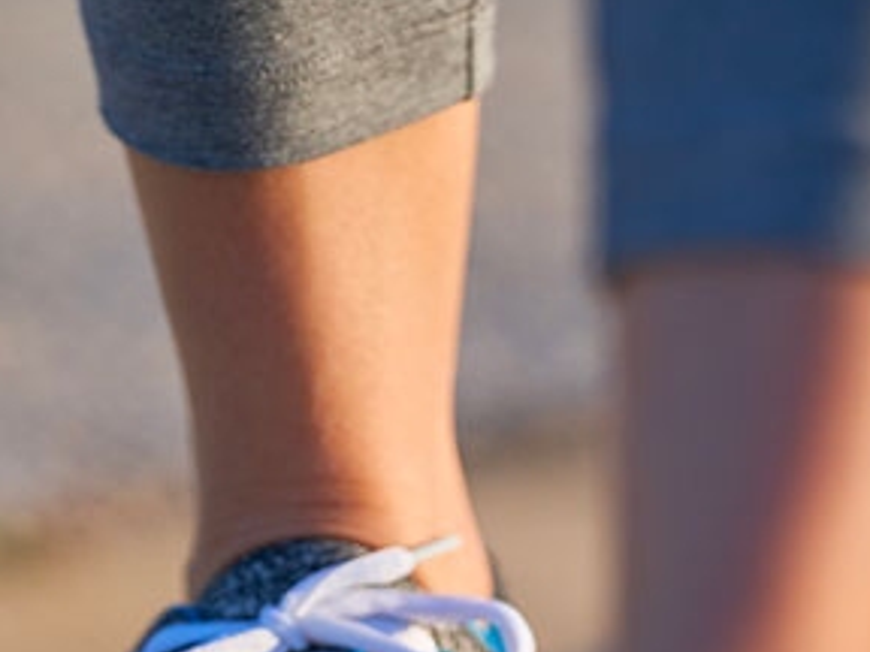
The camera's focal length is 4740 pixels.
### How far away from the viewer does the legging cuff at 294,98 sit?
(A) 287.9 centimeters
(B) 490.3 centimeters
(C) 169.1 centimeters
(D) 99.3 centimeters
(D) 99.3 centimeters

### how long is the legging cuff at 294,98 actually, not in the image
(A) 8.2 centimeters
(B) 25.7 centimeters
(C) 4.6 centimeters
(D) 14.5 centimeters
(A) 8.2 centimeters

